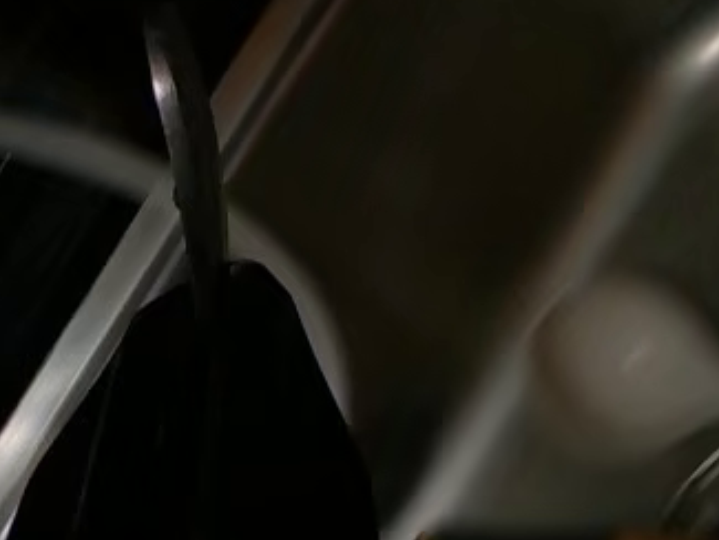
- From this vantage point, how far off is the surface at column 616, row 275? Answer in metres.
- Roughly 0.44 m.
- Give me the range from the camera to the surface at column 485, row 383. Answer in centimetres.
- Roughly 46 cm.
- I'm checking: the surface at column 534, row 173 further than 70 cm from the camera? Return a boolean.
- False
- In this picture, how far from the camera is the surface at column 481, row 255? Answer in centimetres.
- Roughly 45 cm.
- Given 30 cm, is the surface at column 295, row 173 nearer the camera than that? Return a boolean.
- False
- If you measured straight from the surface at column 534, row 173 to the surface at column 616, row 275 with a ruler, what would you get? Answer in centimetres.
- Roughly 6 cm.
